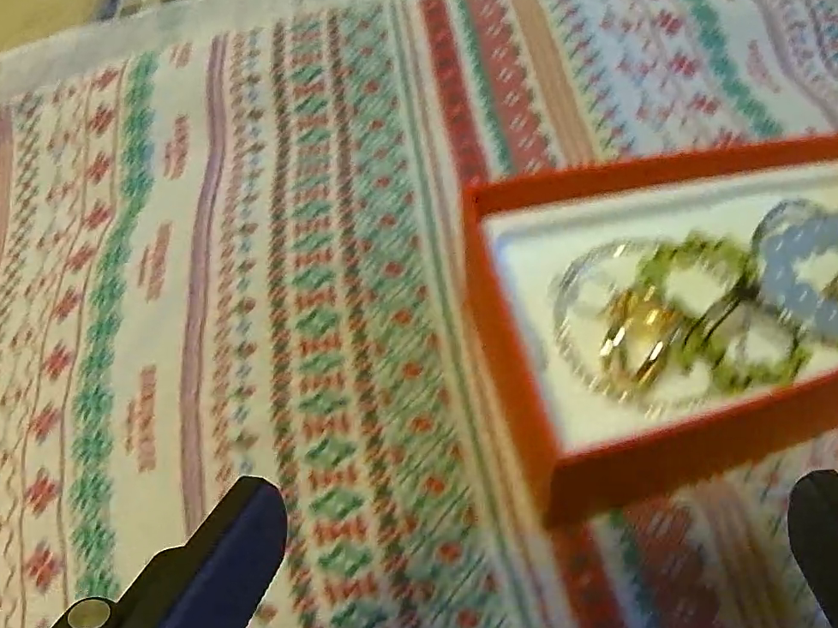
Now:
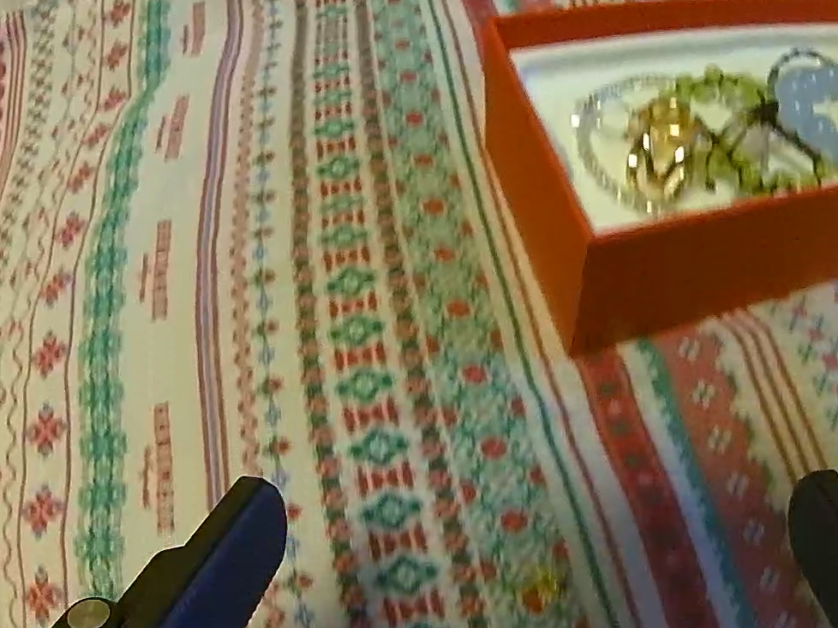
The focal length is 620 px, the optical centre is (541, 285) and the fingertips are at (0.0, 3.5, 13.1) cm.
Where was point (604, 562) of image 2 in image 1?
out of view
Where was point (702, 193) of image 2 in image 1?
[677, 378]
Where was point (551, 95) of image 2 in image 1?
[528, 265]
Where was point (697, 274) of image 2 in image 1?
[669, 459]
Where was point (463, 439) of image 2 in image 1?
[439, 612]
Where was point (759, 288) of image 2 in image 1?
[734, 457]
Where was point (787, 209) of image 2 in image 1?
[760, 409]
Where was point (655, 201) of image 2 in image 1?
[629, 392]
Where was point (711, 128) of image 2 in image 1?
[689, 311]
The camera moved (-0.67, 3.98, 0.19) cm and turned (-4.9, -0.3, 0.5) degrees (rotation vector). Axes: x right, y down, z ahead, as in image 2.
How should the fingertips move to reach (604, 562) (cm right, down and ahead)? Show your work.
In image 1: out of view, so can't triangulate
Depth: about 15.5 cm
Right of the camera: about 1.7 cm
Down from the camera: about 7.5 cm
From the fingertips = (right, down, depth) - fingertips = (1.7, 7.5, 15.5) - (0.0, 3.5, 13.1) = (1.7, 4.0, 2.4) cm
Would closing now pinch that exact spot? no
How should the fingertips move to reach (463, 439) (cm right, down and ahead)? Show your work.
In image 1: (439, 612)
Lens distortion: too large to triangulate
Depth: about 17.2 cm
Right of the camera = (x - centre x) * depth / focal length = (463 - 541) * 17.2 / 620 = -2.2 cm
Down from the camera = (y - centre y) * depth / focal length = (439 - 285) * 17.2 / 620 = 4.3 cm
From the fingertips = (right, down, depth) - fingertips = (-2.2, 4.3, 17.2) - (0.0, 3.5, 13.1) = (-2.2, 0.8, 4.1) cm
Would closing now pinch that exact spot? no
